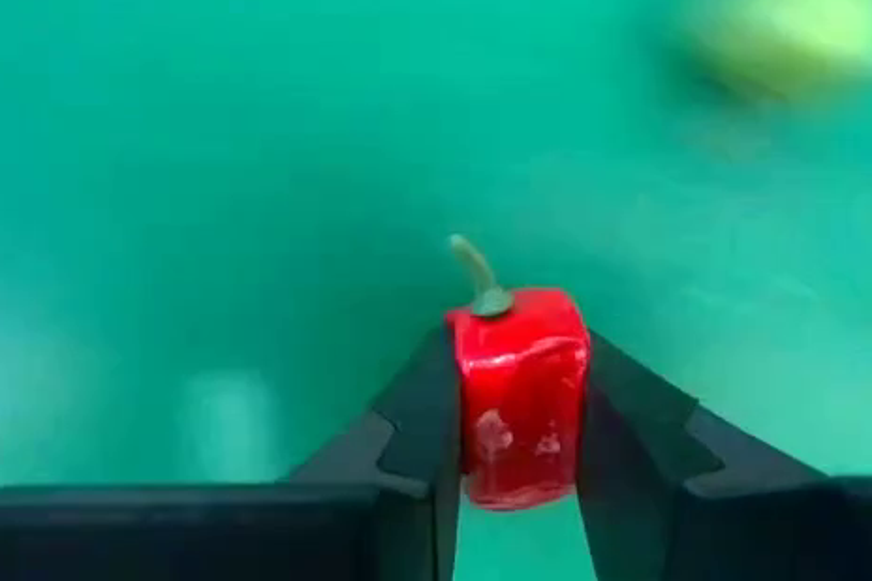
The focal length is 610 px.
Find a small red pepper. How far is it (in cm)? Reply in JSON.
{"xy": [515, 392], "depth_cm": 8.6}
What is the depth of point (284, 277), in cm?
12.1
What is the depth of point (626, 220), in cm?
13.0
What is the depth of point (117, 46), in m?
0.11
